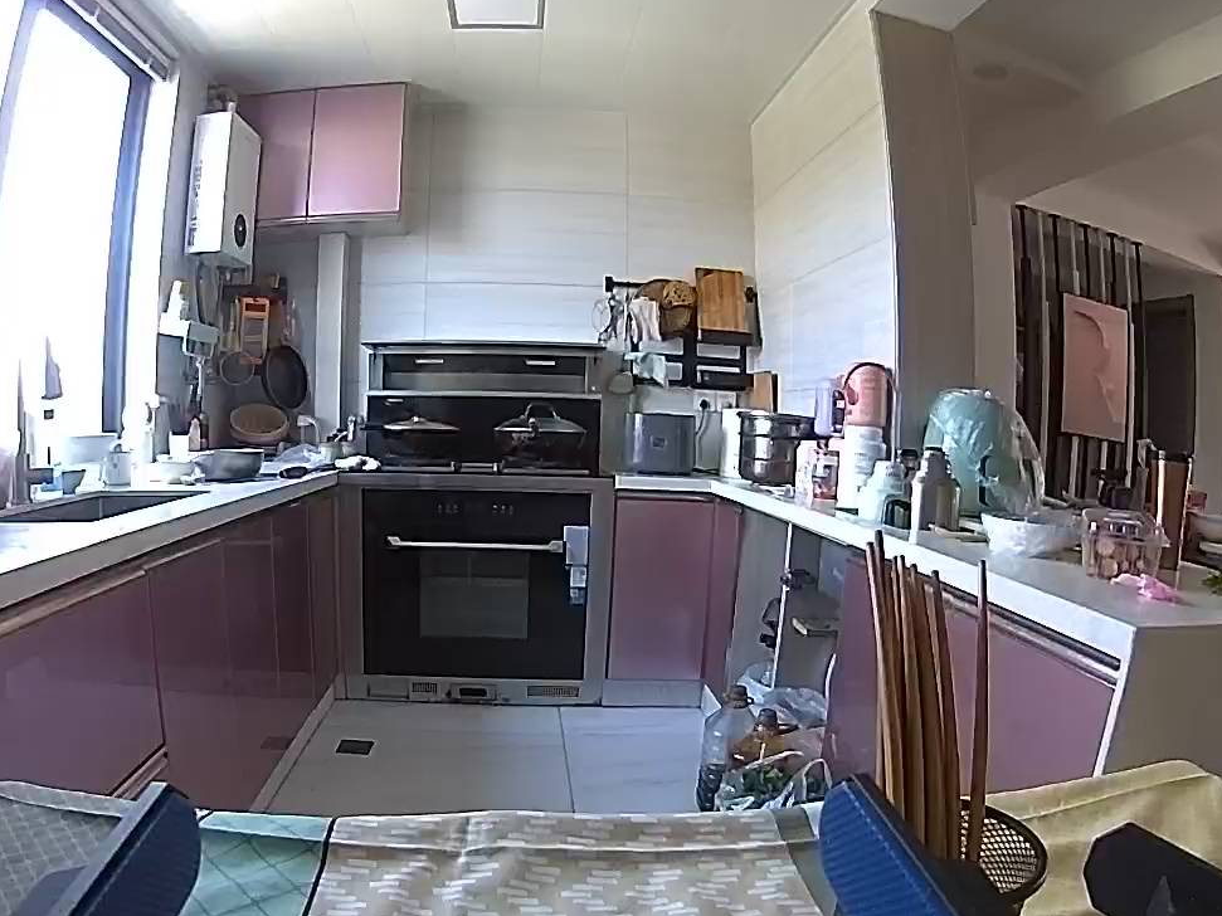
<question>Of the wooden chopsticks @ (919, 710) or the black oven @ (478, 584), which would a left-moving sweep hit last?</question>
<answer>the black oven</answer>
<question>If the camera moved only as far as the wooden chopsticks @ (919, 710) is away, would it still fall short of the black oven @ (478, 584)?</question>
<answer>yes</answer>
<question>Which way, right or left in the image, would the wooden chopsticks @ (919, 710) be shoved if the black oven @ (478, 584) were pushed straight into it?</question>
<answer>right</answer>
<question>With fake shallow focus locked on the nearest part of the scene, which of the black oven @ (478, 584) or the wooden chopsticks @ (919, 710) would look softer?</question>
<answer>the black oven</answer>
